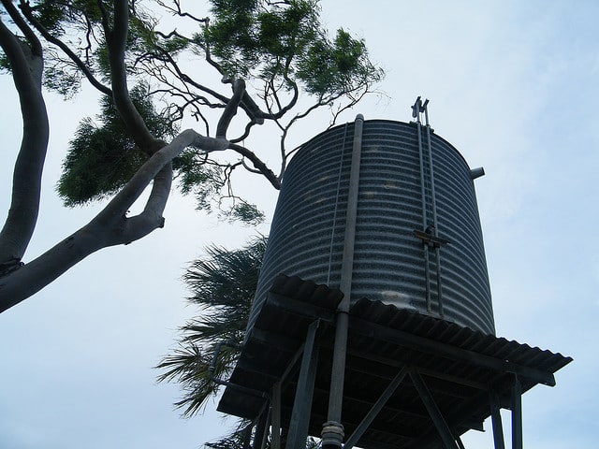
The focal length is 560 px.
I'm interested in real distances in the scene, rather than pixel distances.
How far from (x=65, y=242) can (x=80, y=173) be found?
5.82 m

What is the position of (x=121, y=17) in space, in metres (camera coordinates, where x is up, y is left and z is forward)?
(2.30, 1.98, 6.24)

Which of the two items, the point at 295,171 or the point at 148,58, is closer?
the point at 295,171

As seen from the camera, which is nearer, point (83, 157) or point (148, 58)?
point (83, 157)

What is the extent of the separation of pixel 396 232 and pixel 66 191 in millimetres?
6348

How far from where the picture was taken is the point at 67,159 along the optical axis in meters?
10.0

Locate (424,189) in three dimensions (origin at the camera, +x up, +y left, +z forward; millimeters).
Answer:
(454, -1617, 7262)

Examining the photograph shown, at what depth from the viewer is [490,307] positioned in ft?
24.0

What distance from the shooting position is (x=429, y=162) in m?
7.68

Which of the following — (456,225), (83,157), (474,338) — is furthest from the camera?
(83,157)

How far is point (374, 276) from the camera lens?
20.6 feet

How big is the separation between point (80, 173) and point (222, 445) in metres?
5.38

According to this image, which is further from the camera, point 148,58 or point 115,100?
point 148,58

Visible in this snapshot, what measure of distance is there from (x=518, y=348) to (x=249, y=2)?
9.38m

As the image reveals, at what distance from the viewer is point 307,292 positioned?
5.74 metres

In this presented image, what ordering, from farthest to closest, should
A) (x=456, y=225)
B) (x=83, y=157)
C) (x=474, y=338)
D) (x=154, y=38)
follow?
1. (x=154, y=38)
2. (x=83, y=157)
3. (x=456, y=225)
4. (x=474, y=338)

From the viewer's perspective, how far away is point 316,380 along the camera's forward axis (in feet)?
22.8

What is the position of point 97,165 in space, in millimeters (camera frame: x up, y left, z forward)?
(1051, 3566, 9922)

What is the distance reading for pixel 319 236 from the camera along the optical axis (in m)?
6.92

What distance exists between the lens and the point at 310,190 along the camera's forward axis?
303 inches

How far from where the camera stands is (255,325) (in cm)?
623

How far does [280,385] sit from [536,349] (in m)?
3.00

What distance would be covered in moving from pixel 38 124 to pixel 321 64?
28.2ft
